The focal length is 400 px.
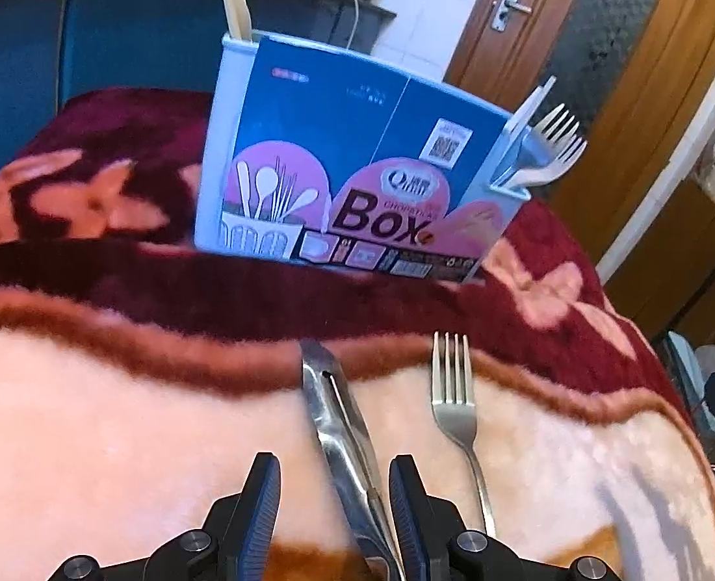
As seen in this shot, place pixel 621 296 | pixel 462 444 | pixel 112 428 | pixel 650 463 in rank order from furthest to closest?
pixel 621 296, pixel 650 463, pixel 462 444, pixel 112 428

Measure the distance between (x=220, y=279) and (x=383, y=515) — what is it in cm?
13.3

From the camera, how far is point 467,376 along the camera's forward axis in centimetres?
19.1

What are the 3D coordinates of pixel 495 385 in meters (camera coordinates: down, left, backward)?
(0.048, -0.073, -0.197)

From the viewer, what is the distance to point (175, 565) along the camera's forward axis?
58 mm

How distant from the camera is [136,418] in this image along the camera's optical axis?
125mm

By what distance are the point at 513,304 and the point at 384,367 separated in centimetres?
12.8

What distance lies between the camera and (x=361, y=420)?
0.155 meters

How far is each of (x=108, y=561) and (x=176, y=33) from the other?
74.3cm

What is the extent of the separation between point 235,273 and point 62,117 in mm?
306

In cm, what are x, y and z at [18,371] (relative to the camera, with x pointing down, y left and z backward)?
(2.6, 13.8, -11.9)

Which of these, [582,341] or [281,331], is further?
[582,341]

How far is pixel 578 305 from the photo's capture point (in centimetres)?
30.1

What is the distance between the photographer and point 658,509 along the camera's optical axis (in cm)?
16.6

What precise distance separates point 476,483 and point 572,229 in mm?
1529

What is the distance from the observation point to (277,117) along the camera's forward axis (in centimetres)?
16.4

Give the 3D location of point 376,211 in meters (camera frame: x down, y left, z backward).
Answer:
(-0.041, -0.010, -0.204)

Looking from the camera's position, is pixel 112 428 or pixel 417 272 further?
pixel 417 272

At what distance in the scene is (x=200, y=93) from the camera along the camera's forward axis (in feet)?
1.374

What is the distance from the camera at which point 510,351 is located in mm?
224

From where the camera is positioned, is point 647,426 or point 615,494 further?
point 647,426

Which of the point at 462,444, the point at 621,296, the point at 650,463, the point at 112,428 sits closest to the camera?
the point at 112,428

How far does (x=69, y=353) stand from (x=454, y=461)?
17.0cm
